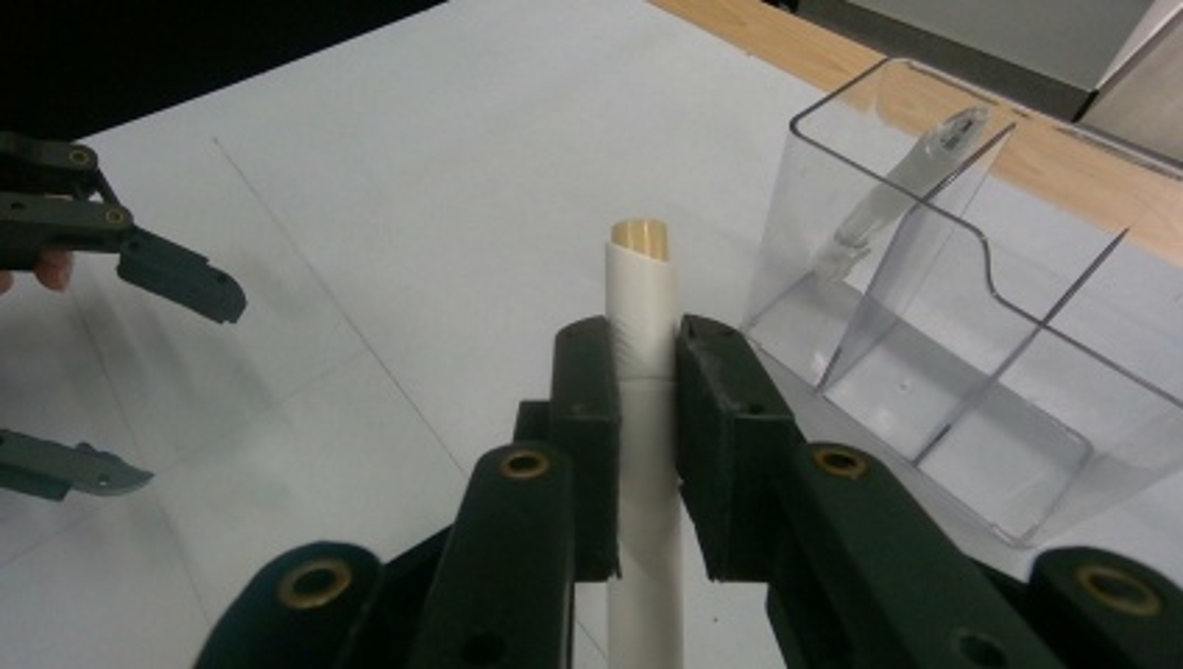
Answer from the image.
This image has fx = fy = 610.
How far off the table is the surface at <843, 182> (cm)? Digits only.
9.5
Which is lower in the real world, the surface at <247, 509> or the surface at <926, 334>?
surface at <247, 509>
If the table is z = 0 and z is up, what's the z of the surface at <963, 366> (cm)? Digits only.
6.0
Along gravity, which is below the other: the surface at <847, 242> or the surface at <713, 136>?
surface at <713, 136>
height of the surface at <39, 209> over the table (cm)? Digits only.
8.5
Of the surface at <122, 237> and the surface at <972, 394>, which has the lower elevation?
surface at <972, 394>
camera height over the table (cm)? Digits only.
20.8
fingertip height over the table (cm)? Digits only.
11.4
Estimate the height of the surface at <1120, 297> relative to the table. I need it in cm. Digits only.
5.8
